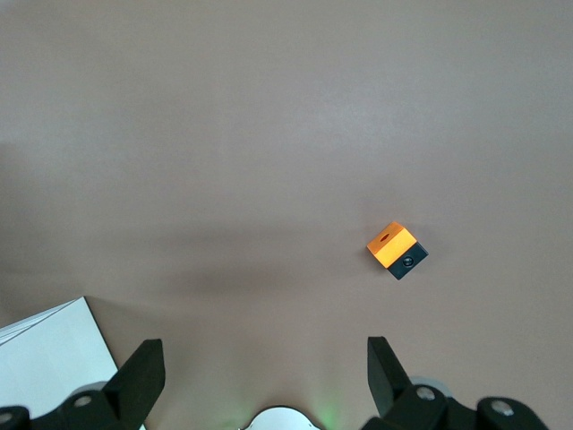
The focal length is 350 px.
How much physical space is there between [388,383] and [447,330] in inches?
26.09

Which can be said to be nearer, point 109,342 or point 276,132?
point 276,132

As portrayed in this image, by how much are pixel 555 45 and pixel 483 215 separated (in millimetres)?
318

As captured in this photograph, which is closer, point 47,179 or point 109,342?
point 47,179

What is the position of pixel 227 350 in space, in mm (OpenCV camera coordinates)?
(-126, 278, 715)

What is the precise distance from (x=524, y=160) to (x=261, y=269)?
533 millimetres

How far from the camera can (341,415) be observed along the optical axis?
728 mm

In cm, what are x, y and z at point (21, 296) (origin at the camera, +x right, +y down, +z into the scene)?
(-55.6, 16.7, 71.3)

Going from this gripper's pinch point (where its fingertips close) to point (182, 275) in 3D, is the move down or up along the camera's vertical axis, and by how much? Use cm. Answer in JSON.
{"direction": "down", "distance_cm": 5.9}

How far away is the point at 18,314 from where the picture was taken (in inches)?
28.30

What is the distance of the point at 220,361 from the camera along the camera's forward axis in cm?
72.0

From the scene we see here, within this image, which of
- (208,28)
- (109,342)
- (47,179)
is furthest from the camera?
(109,342)

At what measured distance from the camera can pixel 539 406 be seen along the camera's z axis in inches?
27.83

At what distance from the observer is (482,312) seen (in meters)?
0.681

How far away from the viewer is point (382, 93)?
627 mm

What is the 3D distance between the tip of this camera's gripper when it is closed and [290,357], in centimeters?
59.6

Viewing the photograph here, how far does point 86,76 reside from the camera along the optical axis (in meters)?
0.644

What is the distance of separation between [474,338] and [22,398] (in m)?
0.786

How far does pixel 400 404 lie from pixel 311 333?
628mm

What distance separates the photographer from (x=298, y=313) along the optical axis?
0.697 meters

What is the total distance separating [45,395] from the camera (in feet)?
1.773

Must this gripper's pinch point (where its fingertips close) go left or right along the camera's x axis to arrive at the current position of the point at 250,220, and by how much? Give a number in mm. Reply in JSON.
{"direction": "left", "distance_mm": 64}

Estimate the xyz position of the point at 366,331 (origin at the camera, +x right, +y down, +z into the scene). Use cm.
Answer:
(15.7, 23.1, 69.7)

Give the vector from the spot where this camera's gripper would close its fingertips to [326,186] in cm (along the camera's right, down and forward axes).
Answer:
(8.2, -11.6, 49.3)

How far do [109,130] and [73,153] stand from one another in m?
0.087

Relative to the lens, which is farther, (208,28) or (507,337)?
(507,337)

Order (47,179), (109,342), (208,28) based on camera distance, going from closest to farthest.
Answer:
(208,28)
(47,179)
(109,342)
